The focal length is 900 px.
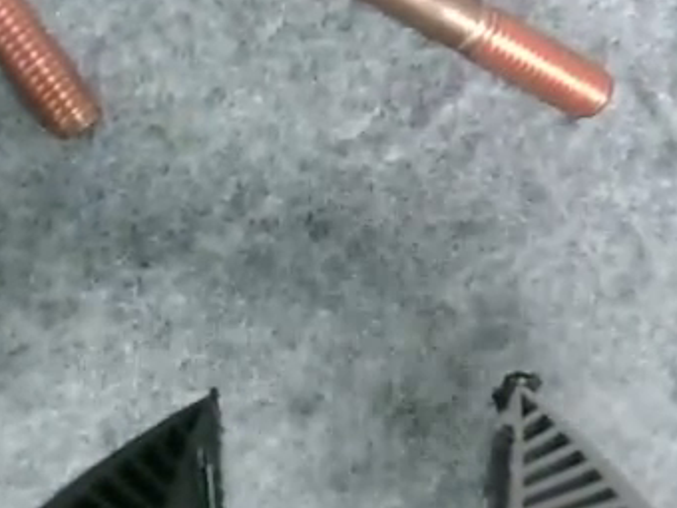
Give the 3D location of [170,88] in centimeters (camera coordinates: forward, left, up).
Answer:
(15.0, 2.8, 2.8)

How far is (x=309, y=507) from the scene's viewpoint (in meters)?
0.157

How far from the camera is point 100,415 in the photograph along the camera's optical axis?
148 mm

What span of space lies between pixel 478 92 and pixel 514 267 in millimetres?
32

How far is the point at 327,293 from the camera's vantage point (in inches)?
6.20

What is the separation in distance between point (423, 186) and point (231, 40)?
4.2cm

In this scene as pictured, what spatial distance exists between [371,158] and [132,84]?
0.043m

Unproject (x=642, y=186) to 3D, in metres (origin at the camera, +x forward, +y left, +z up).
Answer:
(0.173, -0.057, 0.013)

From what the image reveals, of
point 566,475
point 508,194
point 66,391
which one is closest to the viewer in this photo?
point 566,475

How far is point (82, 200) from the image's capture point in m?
0.147

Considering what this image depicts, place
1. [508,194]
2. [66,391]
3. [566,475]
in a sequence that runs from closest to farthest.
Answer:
1. [566,475]
2. [66,391]
3. [508,194]

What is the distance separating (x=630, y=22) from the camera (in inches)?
6.79

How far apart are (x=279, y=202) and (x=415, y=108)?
0.030 meters

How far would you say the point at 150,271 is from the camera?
0.150 metres

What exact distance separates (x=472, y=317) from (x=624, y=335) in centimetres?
3.0

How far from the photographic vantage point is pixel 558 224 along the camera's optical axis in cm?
16.9

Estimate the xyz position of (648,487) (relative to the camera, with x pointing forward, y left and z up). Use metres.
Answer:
(0.174, -0.059, -0.044)

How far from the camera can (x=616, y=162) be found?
17.2 cm

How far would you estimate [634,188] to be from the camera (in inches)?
6.81

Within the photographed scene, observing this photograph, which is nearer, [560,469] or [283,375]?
[560,469]

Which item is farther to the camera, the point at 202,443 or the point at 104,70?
the point at 104,70

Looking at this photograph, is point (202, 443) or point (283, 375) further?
point (283, 375)

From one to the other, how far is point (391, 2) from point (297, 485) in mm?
84
